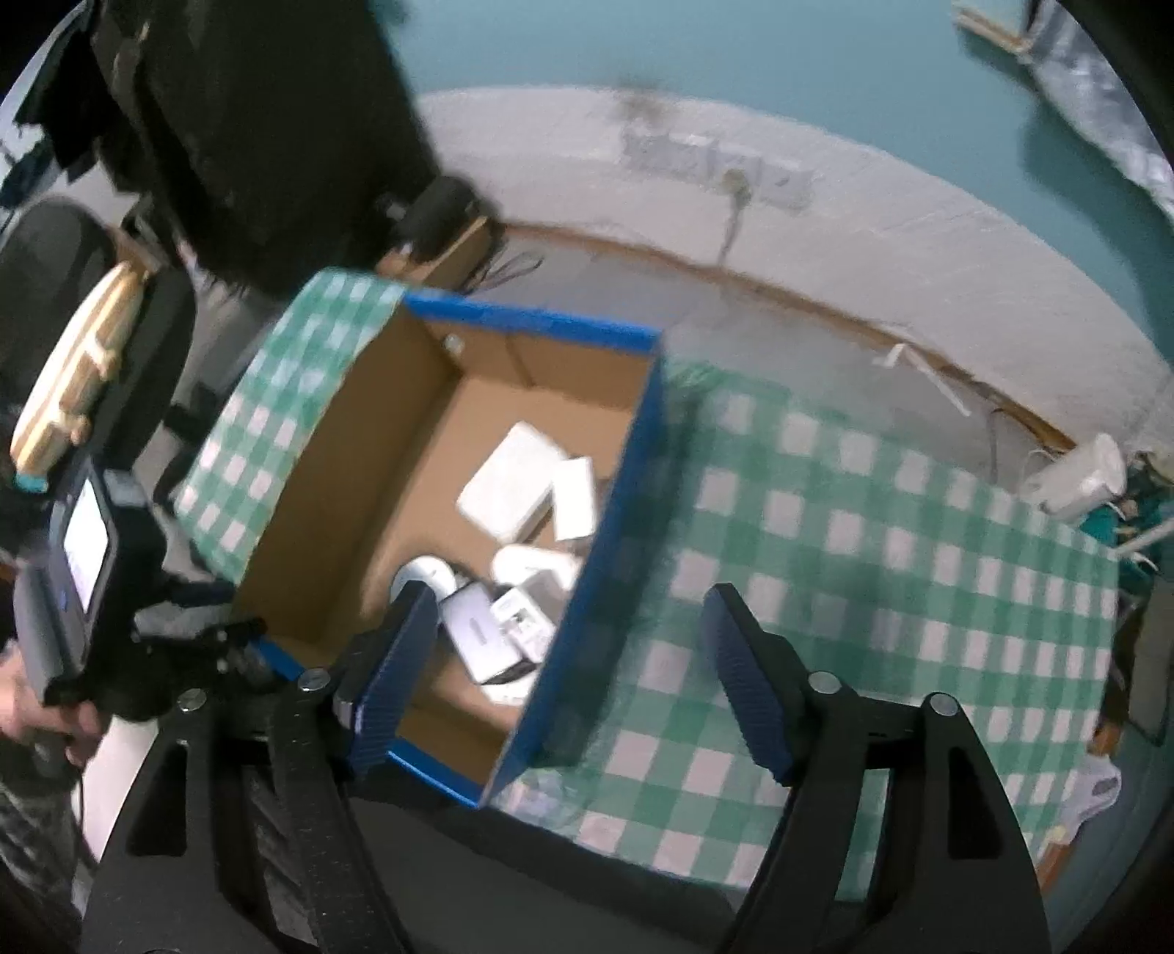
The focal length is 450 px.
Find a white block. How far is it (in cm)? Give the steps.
Position in the image: (507, 494)
Edge pixels: (482, 529), (551, 440)
Apparent size = sqrt((551 - 482)^2 + (529 - 440)^2) = 113 px
Real size ≈ 8.7 cm
Distance from the camera = focal length * real size / apparent size = 450 * 8.7 / 113 = 34.6 cm
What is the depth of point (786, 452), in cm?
34.0
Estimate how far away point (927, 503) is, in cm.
30.5
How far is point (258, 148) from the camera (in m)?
0.500
